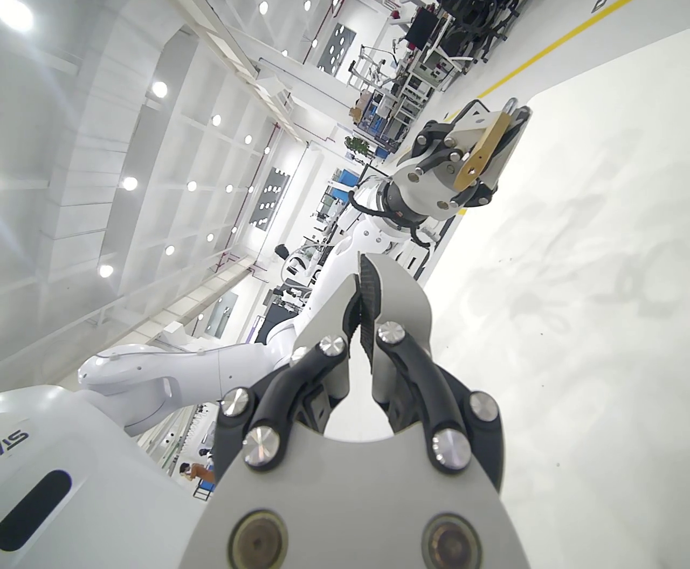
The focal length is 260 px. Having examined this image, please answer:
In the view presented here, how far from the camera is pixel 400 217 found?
0.976ft

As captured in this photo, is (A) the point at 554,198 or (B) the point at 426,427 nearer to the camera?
(B) the point at 426,427

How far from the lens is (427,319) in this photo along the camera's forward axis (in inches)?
3.74

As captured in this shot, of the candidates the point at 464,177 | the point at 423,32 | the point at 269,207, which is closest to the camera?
the point at 464,177

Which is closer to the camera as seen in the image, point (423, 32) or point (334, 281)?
point (334, 281)

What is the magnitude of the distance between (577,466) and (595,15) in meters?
2.772

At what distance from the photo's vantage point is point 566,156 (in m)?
0.385

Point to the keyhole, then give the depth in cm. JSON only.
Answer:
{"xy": [471, 171], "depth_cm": 19.0}

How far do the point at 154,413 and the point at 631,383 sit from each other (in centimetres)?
61.7

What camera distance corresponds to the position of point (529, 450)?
256mm

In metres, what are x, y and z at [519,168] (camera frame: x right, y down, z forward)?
(0.325, -0.197, 0.489)

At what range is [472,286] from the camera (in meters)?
0.472

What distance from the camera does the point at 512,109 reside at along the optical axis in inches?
6.70

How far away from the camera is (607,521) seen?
0.168 meters

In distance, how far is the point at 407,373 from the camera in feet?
0.246

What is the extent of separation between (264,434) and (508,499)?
33.2 cm

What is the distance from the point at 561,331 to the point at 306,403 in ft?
1.074

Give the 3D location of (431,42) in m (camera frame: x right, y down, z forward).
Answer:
(1.217, -3.490, 3.775)
